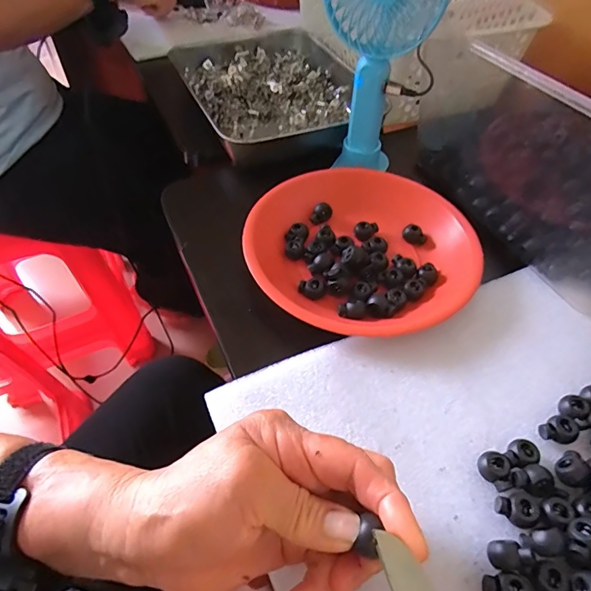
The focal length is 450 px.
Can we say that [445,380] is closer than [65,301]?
Yes

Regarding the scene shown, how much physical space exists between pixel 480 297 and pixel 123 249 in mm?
690

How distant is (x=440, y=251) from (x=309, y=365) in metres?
0.168

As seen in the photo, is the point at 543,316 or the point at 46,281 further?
the point at 46,281

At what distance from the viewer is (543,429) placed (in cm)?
28.4

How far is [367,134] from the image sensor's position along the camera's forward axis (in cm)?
43.9

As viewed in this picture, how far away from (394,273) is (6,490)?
298mm

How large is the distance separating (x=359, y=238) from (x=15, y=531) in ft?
1.049

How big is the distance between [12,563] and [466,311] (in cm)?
32.9

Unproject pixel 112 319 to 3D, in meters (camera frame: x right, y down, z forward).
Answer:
(-0.422, 0.055, 1.029)

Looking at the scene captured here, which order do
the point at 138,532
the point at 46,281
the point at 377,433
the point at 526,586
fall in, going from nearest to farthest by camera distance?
the point at 138,532 < the point at 526,586 < the point at 377,433 < the point at 46,281

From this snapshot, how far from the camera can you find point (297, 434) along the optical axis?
219 millimetres

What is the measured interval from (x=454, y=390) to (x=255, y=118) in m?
0.402

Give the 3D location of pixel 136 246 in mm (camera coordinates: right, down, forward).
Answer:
(-299, -93, 838)

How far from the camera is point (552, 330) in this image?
0.337 meters

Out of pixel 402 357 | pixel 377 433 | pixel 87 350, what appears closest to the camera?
pixel 377 433

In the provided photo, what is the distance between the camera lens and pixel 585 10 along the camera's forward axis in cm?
50.9

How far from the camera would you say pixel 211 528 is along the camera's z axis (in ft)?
0.625

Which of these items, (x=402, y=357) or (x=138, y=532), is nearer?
(x=138, y=532)

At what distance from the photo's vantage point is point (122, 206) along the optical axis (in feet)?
2.453

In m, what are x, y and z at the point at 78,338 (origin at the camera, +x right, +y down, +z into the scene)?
(-0.497, 0.098, 1.019)

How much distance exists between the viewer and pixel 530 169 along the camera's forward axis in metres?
0.417

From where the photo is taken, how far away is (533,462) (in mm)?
266
